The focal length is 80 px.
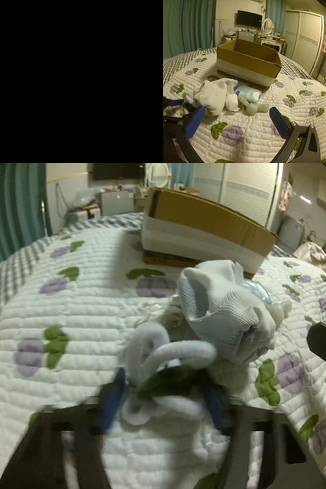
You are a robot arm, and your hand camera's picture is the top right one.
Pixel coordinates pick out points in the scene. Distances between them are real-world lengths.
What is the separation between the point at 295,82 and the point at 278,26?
8.434ft

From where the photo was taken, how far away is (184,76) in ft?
0.833

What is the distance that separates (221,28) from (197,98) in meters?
2.081

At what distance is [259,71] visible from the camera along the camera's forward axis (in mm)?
236

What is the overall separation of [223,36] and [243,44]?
1758 mm

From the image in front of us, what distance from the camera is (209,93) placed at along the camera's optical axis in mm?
149

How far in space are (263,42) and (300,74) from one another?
1700 millimetres

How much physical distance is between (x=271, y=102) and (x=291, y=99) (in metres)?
0.087

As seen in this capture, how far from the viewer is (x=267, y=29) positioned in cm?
190.1

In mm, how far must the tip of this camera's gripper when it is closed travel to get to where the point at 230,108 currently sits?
55

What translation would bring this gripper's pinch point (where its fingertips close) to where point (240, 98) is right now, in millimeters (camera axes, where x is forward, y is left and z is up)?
(70, -1, -4)

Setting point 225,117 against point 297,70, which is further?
point 297,70

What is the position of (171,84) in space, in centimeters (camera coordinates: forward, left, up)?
(21.0, 29.6, -1.1)

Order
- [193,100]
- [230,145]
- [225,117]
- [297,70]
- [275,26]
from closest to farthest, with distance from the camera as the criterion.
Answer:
[230,145] < [193,100] < [225,117] < [297,70] < [275,26]

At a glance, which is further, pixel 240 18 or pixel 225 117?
pixel 240 18

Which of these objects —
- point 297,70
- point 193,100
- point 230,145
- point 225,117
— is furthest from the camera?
point 297,70

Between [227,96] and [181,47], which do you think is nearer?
[227,96]

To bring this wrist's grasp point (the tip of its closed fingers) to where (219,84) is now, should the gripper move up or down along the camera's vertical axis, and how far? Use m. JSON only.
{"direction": "up", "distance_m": 0.033}

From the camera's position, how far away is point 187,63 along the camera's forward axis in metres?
0.326

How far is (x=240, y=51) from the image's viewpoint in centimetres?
39.0

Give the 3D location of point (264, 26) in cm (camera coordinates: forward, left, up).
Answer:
(182.2, -63.6, 161.6)

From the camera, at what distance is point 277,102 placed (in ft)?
0.728

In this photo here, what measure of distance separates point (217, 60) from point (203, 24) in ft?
6.599

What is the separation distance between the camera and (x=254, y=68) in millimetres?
232

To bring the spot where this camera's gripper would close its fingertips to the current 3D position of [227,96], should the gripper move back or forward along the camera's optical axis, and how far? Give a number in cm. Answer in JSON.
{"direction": "forward", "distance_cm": 5.4}

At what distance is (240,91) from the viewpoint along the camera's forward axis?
0.716 ft

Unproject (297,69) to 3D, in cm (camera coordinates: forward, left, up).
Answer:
(41.9, -35.1, 8.2)
